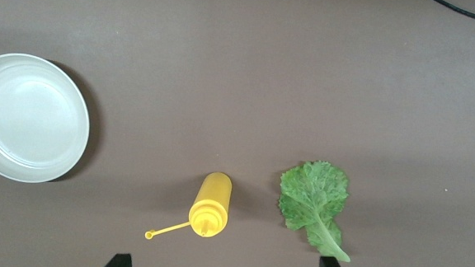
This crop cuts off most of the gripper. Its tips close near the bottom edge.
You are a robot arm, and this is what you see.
Operator: Under 10 cm from my fingertips to the yellow squeeze bottle? Write 1 for yes and 0 for no.
Robot: 0
Operator: what's the side-to-side gap from the fingers to the lettuce leaf
A rough figure will do. Reply in plain English.
Robot: In the left-right direction, the lettuce leaf is displaced from the claw by 12 cm to the right.
Operator: How far is it, along the gripper's heading, from the fingertips to the lettuce leaf? A rough figure will do. Reply in plain English.
Robot: Along the tool axis, the lettuce leaf sits beyond the tool tip by 33 cm.
